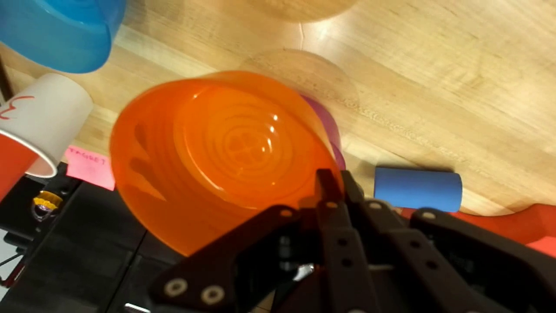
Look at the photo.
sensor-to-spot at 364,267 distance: 9 centimetres
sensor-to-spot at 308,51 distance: 25 centimetres
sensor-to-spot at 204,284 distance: 8 centimetres
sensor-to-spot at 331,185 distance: 15 centimetres
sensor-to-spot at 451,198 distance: 29 centimetres
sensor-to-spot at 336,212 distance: 12 centimetres
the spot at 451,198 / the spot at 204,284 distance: 28 centimetres
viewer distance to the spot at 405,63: 23 centimetres
